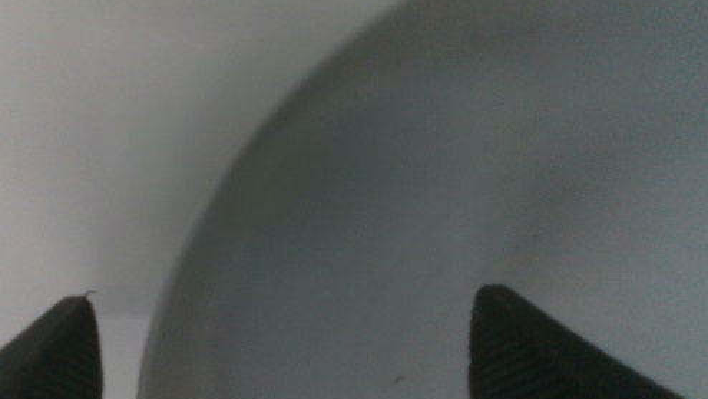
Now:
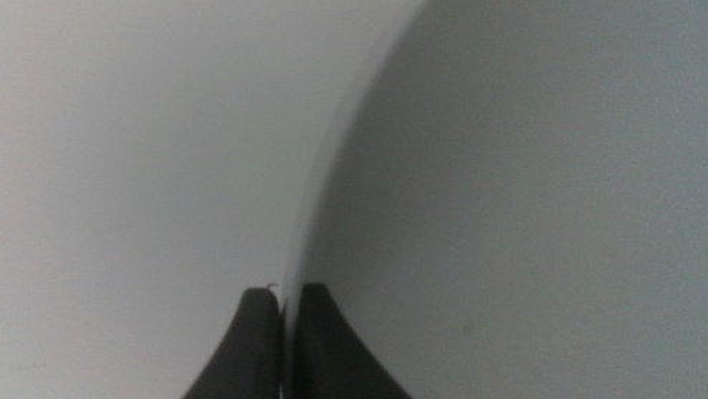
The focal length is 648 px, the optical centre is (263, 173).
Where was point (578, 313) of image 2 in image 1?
out of view
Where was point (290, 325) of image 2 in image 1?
on the gripper
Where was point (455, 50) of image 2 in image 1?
out of view
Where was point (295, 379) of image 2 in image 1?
on the gripper
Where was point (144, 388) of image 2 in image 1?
out of view
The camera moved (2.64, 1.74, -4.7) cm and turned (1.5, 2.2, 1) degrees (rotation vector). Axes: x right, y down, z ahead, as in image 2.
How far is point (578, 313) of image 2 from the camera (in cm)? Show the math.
Match in image 1: out of view, so can't triangulate
Depth: about 14.9 cm
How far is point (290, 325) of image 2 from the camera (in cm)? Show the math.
Match in image 1: it moves with the camera, so can't triangulate
Depth: about 12.7 cm
